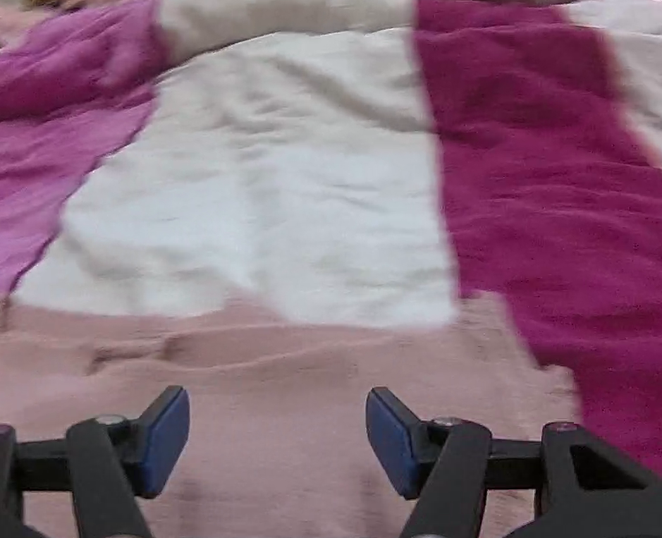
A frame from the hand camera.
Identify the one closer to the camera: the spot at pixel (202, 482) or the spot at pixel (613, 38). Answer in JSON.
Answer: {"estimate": "spot at pixel (202, 482)"}
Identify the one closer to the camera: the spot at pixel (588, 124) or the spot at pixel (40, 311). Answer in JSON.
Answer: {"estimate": "spot at pixel (40, 311)"}
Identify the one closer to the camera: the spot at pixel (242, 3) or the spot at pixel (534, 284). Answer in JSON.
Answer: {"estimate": "spot at pixel (534, 284)"}
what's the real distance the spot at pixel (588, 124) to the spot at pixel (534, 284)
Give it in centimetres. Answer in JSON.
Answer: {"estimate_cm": 20.5}
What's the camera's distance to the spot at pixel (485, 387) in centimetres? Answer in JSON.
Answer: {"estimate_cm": 20.8}
